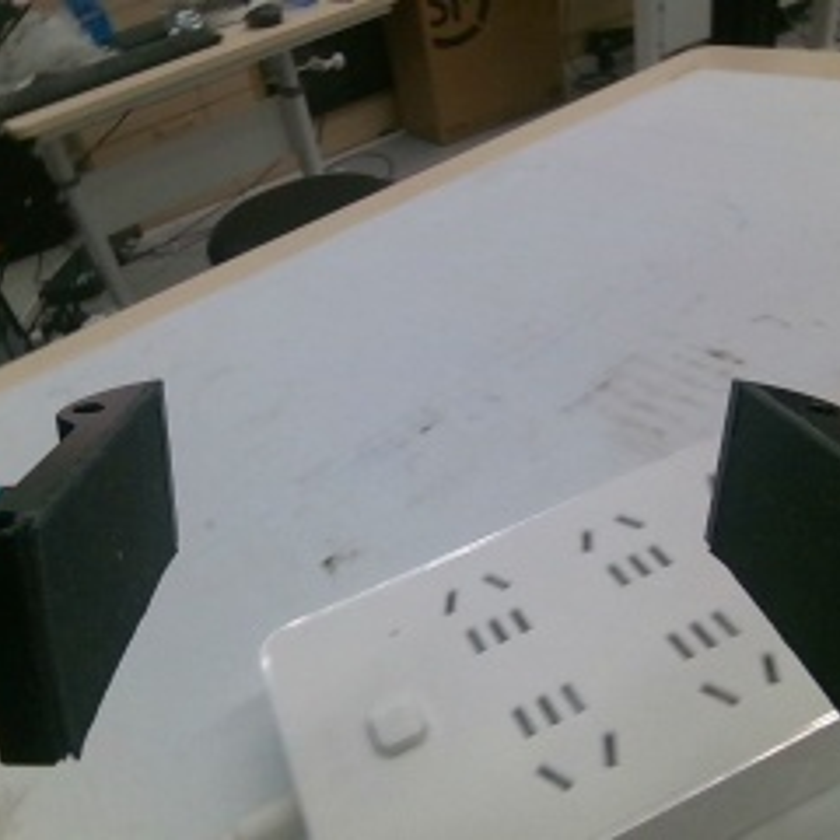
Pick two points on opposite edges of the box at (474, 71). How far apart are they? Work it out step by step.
Physical span ≈ 58.1 cm
Edge pixels: (397, 71), (561, 71)
Apparent span = 561 - 397 = 164 px
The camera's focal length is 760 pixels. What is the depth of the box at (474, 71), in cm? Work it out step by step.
Depth = focal length · physical span / apparent span = 760 · 58.1 / 164 = 269.2 cm
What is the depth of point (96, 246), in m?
1.76
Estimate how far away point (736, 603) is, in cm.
18.6
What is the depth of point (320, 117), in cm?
266.3
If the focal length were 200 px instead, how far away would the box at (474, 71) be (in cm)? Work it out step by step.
Depth = focal length · physical span / apparent span = 200 · 58.1 / 164 = 70.9 cm
